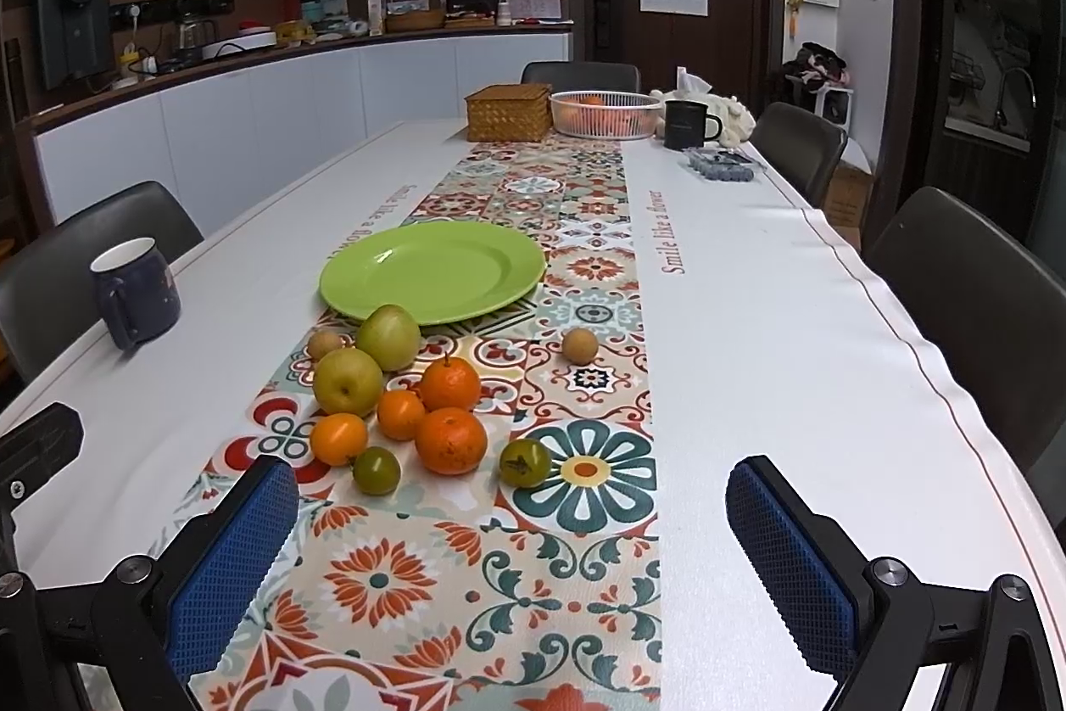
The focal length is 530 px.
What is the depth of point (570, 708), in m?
0.175
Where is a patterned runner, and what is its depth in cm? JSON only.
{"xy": [445, 647], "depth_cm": 20.4}
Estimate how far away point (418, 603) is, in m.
0.225
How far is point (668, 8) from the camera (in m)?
2.126
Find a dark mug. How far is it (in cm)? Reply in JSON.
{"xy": [134, 283], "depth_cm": 40.6}
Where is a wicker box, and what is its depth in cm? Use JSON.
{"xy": [506, 111], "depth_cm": 102.5}
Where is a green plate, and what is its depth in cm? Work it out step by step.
Position in the image: (445, 272)
Edge pixels: (320, 286), (545, 259)
Span in pixels = sqrt((545 - 320)**2 + (286 - 259)**2) = 227 px
True span ~ 21.9 cm
Distance = focal length * true span / span in pixels = 530 * 21.9 / 227 = 51.1 cm
